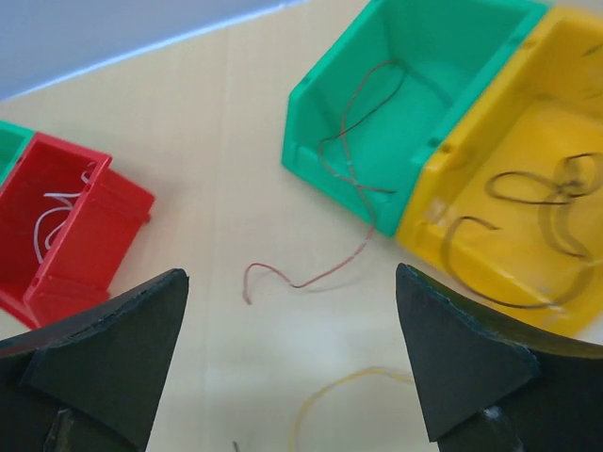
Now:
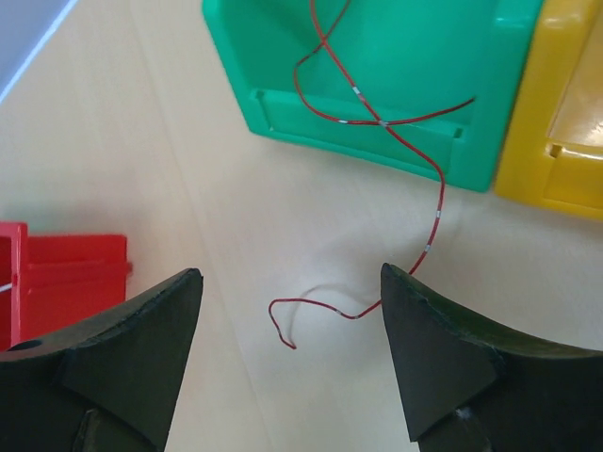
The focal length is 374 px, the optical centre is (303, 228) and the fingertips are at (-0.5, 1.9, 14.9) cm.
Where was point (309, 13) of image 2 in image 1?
[340, 117]
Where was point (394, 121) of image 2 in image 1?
[360, 184]
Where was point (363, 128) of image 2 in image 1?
[344, 183]
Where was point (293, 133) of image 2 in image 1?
[304, 173]
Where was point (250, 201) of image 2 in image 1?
[258, 204]
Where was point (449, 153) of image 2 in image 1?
[380, 211]
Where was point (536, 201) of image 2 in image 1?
[411, 248]
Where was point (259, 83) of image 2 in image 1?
[299, 140]
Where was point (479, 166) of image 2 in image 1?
[390, 222]
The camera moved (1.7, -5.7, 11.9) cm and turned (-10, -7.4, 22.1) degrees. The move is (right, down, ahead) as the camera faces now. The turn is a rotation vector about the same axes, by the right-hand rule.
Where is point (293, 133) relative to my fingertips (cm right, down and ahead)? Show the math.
Same point in image 1: (304, 173)
Lens distortion: small
Without the rotation = (304, 173) rotated by (10, 7.4, -22.1) degrees = (318, 99)
Parallax in y = 99 − 133 = -34 px
Pixels from centre = 99 − 228 = -129 px
Depth = (focal length × move down − pixels from centre × move ahead) / parallax = (374 × (-5.7) − (-129) × 11.9) / (-34) = (-2131.8 − (-1535.1)) / (-34) = -596.7 / (-34) = 17.6 cm
Right of the camera = (x − centre x) × depth / focal length = (293 − 303) × 17.6 / 374 = -0.5 cm
Down from the camera = (y − centre y) × depth / focal length = (133 − 228) × 17.6 / 374 = -4.5 cm
Offset = (right, down, depth) − fingertips = (-0.5, -4.5, 17.6) − (-0.5, 1.9, 14.9) = (0.0, -6.4, 2.7) cm
Between the fingers? no
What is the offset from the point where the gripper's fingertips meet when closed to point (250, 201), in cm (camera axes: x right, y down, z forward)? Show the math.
Same point in image 1: (258, 204)
Lens distortion: small
Without the rotation = (258, 204) rotated by (10, 7.4, -22.1) degrees = (287, 149)
Parallax in y = 149 − 201 = -52 px
Pixels from centre = 149 − 228 = -79 px
Depth = (focal length × move down − pixels from centre × move ahead) / parallax = (374 × (-5.7) − (-79) × 11.9) / (-52) = (-2131.8 − (-940.1)) / (-52) = -1191.7 / (-52) = 22.9 cm
Right of the camera = (x − centre x) × depth / focal length = (250 − 303) × 22.9 / 374 = -3.2 cm
Down from the camera = (y − centre y) × depth / focal length = (201 − 228) × 22.9 / 374 = -1.7 cm
Offset = (right, down, depth) − fingertips = (-3.2, -1.7, 22.9) − (-0.5, 1.9, 14.9) = (-2.7, -3.6, 8.0) cm
Between the fingers? no
